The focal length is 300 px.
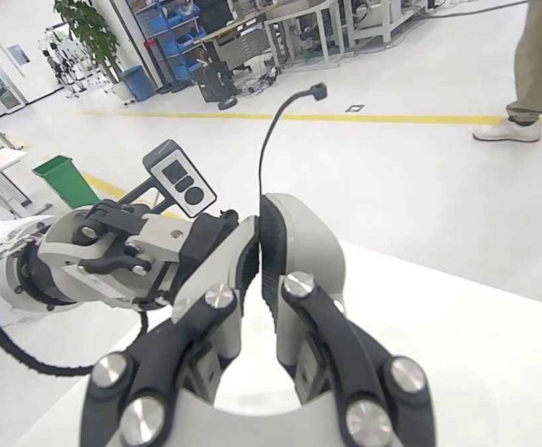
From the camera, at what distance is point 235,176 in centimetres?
219.3

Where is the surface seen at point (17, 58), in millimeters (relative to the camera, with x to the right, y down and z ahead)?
(-4849, -3158, 5338)

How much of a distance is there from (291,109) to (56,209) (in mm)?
2389

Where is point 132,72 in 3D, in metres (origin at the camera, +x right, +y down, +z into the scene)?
(-2.372, -2.576, 4.851)

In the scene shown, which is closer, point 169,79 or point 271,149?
point 271,149

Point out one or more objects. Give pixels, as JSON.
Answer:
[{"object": "black zip tie", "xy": [261, 160]}]

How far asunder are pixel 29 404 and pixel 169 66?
499.9cm

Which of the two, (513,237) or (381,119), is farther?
(381,119)

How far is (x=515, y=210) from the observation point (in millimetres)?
1286

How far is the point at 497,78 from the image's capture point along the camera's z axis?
2.116 meters

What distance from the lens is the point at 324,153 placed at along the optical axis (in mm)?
2078

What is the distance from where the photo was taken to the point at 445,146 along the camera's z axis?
174.4 centimetres

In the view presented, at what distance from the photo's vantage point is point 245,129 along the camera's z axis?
2804 millimetres

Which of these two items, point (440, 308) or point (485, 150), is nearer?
point (440, 308)

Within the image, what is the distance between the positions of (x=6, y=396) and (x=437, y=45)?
13.359 ft

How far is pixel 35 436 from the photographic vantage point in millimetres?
408

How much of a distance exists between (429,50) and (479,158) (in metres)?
1.922

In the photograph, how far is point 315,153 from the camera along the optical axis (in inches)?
82.71
